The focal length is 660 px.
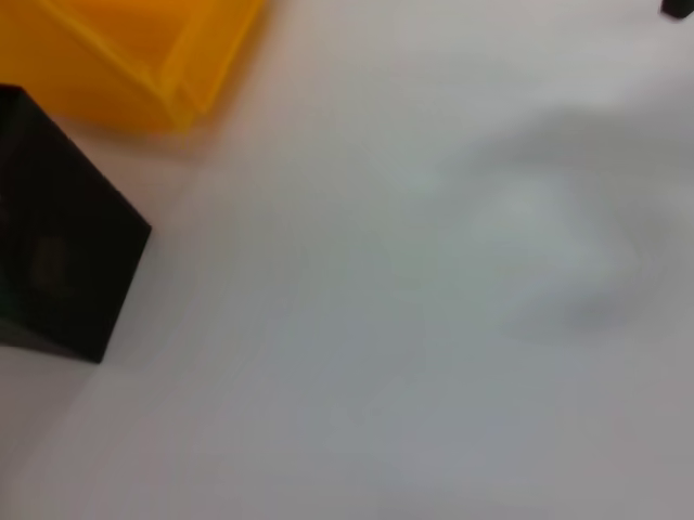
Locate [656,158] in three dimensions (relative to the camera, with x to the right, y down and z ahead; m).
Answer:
(0.139, -0.046, 0.293)

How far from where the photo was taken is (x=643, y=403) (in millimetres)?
256

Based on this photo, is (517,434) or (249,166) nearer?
(517,434)

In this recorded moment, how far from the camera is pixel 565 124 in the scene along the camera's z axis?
30.7 cm

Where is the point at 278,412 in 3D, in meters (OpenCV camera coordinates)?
(-0.026, 0.063, 0.276)

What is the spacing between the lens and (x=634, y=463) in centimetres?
24.9

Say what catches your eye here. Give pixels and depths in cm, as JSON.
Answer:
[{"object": "pen holder", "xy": [54, 272], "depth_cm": 25.5}]

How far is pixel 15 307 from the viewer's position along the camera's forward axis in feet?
0.78

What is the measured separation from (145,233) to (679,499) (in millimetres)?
249

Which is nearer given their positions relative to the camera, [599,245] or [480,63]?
[599,245]

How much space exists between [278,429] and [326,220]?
97mm

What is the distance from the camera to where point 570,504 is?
9.71 inches

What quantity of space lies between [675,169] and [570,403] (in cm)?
11.5

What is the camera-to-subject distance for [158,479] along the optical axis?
0.27m

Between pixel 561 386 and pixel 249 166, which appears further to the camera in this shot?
pixel 249 166

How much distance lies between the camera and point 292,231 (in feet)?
1.01

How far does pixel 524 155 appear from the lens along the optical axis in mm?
305

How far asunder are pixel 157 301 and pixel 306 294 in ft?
0.23
